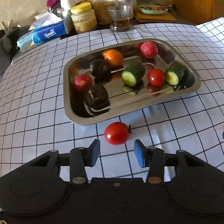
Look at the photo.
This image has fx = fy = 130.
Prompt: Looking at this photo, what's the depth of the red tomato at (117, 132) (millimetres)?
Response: 177

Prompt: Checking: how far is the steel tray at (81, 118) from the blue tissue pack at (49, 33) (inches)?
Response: 16.6

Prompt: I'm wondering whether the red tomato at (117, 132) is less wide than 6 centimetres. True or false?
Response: true

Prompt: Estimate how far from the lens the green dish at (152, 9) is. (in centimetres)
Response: 41.3

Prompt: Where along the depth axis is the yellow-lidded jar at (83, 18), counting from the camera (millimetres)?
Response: 347

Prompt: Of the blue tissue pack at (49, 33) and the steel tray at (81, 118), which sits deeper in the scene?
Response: blue tissue pack

